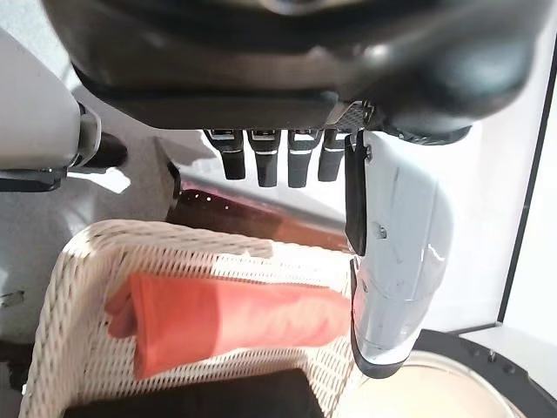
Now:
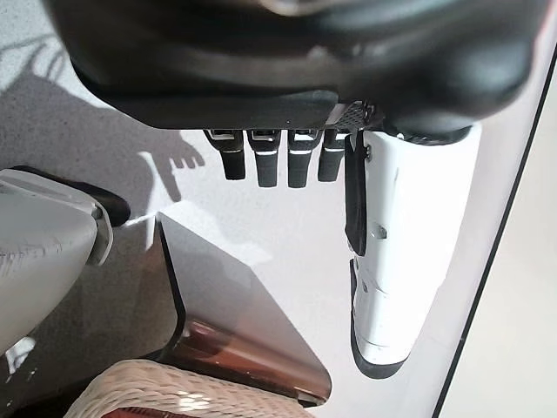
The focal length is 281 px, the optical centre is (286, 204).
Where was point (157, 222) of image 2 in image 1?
[160, 148]
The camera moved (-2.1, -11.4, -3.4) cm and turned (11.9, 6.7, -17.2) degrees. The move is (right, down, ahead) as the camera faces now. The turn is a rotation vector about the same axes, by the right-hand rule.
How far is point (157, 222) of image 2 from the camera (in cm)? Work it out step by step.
In image 1: (160, 148)
Lens distortion: small
Without the rotation = (160, 148) rotated by (-11.9, -6.7, 17.2) degrees = (138, 164)
Parallax in y = 164 − 222 = -58 px
Pixels from centre = 164 − 204 = -40 px
Depth = (focal length × move down − pixels from centre × move ahead) ÷ parallax = (281 × (-11.4) − (-40) × (-3.4)) ÷ (-58) = (-3203.4 − 136) ÷ (-58) = -3339.4 ÷ (-58) = 57.6 cm
